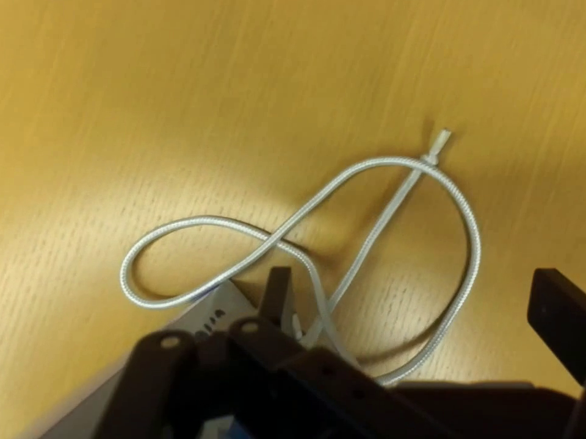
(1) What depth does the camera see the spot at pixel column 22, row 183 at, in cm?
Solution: 30.4
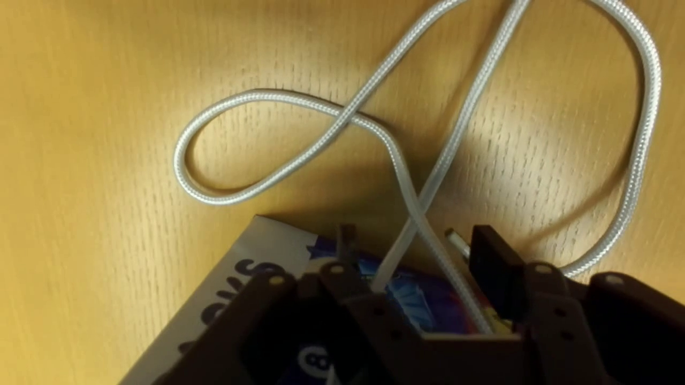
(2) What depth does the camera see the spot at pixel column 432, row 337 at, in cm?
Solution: 10.0
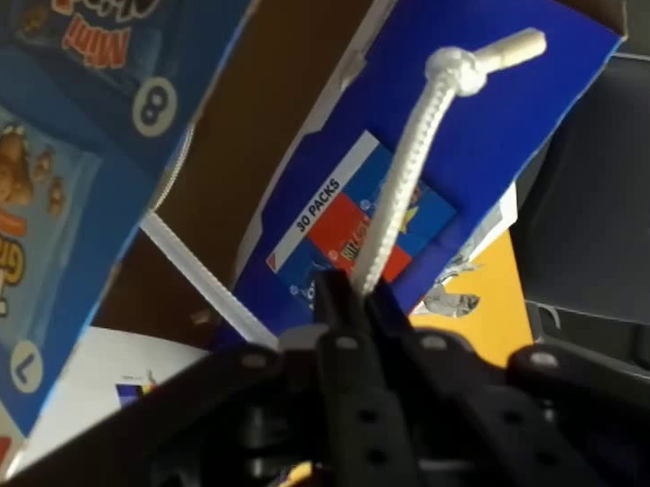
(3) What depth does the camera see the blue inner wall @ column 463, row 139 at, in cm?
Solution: 27.1
